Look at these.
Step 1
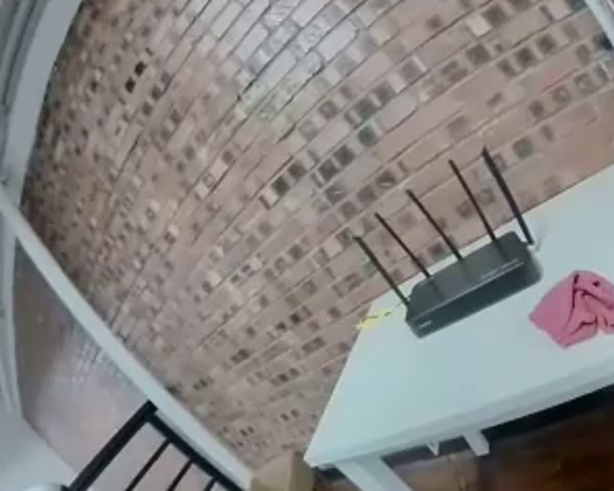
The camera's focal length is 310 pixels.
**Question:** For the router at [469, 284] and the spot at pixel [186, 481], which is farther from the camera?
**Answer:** the spot at pixel [186, 481]

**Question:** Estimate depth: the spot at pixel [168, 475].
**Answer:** 1415 mm

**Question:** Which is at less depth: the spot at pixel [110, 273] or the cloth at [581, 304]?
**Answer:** the cloth at [581, 304]

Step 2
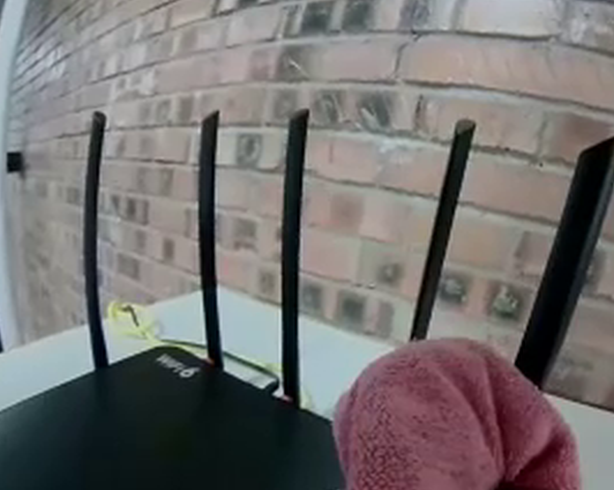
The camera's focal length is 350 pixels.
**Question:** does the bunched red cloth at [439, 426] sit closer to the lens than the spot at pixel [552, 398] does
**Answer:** yes

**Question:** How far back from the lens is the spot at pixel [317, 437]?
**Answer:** 193 mm

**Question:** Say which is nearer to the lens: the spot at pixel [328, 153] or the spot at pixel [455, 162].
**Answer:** the spot at pixel [455, 162]

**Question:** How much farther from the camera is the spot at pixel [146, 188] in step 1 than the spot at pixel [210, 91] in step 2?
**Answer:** 640 mm

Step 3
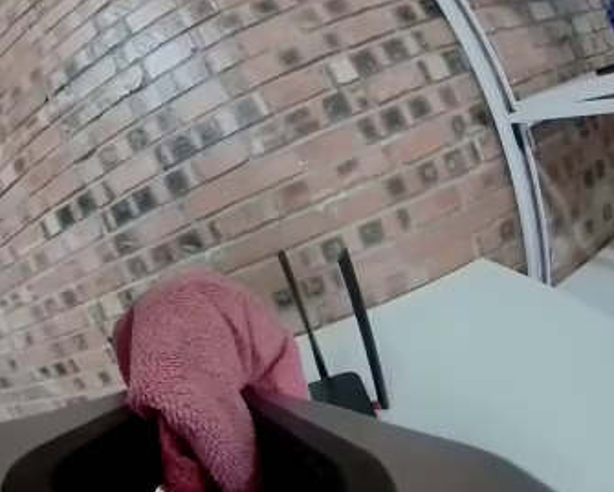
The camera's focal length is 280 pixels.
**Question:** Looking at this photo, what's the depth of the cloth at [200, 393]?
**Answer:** 76 mm

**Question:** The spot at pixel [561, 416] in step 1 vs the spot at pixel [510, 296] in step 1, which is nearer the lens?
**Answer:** the spot at pixel [510, 296] in step 1

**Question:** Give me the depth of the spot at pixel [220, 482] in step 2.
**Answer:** 162 mm

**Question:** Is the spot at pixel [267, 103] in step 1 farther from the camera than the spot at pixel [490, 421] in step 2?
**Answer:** yes

